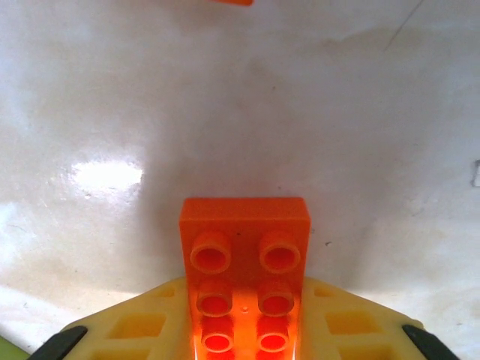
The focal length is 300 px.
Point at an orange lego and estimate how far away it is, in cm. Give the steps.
Position in the image: (245, 245)
Edge pixels: (187, 279), (302, 279)
Size in pixels = 302 - 187 = 115 px
Real size ≈ 3.0 cm
Depth = focal length × real size / size in pixels = 300 × 3.0 / 115 = 7.8 cm
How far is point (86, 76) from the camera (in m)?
0.06
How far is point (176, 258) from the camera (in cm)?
8.7
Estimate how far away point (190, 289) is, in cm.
7.9
